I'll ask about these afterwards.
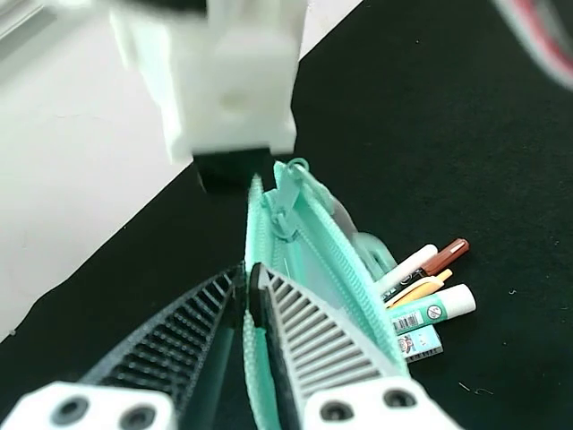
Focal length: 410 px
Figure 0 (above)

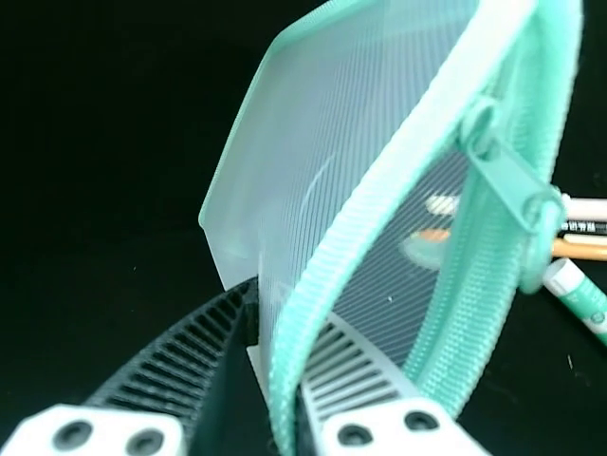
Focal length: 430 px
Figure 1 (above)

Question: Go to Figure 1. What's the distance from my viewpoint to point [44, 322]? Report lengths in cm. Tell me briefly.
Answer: 26.4 centimetres, roughly.

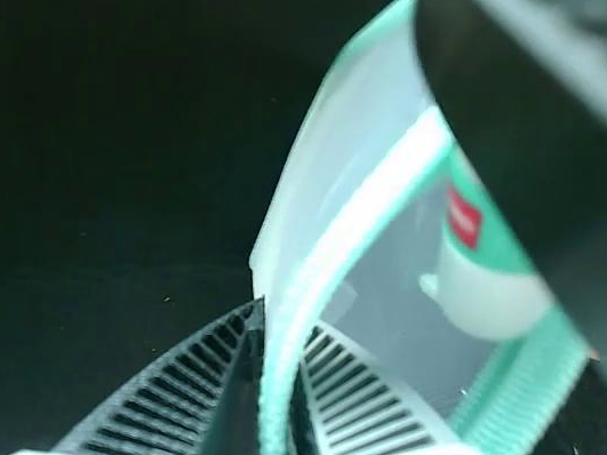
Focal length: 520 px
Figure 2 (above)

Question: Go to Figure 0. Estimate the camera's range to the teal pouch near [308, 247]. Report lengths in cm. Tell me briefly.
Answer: 16.4 centimetres or so.

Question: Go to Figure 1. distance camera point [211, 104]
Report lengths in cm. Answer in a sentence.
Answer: It's 24.5 centimetres away.

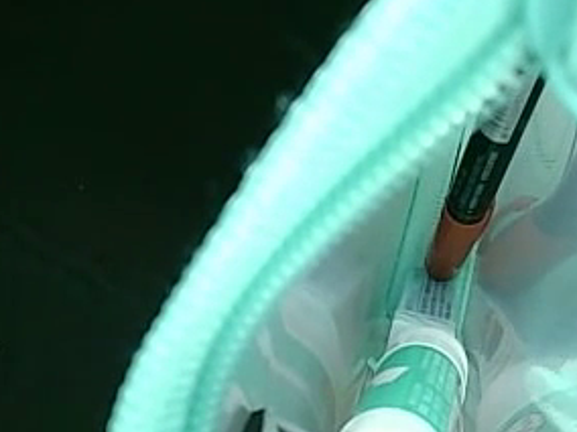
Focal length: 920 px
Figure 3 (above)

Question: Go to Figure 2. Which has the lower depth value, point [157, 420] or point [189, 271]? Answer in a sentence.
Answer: Point [157, 420] is nearer the lens.

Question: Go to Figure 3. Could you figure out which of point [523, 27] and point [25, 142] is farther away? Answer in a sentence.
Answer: Point [25, 142] is further.

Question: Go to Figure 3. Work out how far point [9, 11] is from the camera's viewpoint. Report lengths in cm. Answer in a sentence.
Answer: Its depth is about 23.3 centimetres.

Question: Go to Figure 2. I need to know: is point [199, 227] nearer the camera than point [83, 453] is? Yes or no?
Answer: No

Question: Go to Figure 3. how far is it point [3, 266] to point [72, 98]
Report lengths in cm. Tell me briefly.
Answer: Best guess: 4.6 centimetres.

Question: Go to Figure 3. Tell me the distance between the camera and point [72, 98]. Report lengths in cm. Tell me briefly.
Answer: 23.4 centimetres.

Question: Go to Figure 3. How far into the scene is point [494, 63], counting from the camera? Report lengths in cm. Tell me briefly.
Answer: Somewhere near 9.0 centimetres.

